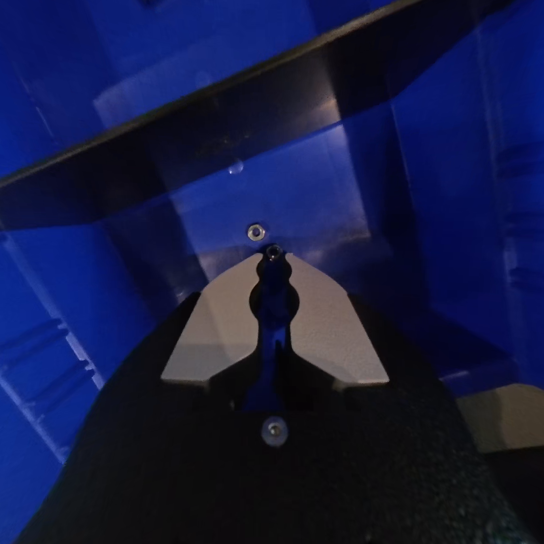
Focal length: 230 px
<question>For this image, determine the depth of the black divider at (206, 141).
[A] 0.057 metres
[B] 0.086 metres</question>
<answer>[B]</answer>
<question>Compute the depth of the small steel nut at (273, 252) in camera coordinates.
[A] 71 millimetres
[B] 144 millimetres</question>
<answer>[B]</answer>
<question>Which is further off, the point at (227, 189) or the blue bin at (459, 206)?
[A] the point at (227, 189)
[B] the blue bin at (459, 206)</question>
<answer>[A]</answer>
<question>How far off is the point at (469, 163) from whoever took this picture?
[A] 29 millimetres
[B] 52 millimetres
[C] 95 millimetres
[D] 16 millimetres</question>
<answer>[C]</answer>
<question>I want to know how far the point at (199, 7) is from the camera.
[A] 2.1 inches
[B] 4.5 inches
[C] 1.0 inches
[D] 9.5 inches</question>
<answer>[B]</answer>
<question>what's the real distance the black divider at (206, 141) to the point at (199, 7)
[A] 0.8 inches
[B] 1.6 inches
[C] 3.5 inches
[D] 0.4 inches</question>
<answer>[C]</answer>
